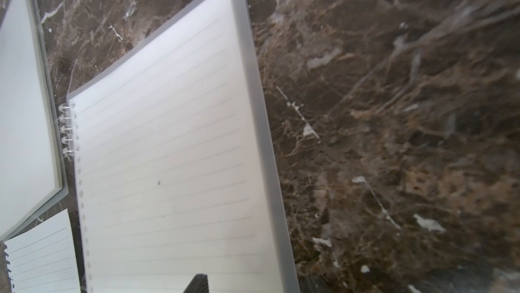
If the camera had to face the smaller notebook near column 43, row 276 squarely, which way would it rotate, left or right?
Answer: Left
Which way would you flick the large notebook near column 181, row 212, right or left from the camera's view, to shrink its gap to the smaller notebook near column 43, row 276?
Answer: Left
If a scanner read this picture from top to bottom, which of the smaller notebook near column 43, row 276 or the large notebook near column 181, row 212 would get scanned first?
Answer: The large notebook
